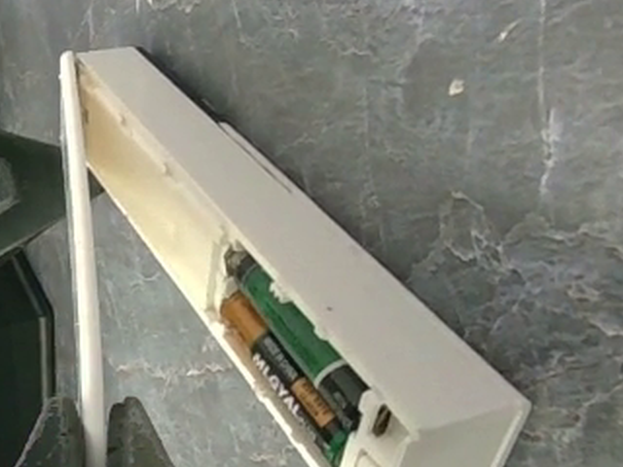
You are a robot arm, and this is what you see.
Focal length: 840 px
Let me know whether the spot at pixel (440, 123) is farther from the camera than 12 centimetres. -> Yes.
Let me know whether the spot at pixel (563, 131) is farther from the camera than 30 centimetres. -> No.
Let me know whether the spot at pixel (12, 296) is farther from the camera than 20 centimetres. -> Yes.
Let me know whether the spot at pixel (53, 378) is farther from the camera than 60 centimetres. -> No.
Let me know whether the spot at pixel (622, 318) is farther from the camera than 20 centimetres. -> No.
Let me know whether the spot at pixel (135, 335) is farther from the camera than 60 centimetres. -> No.
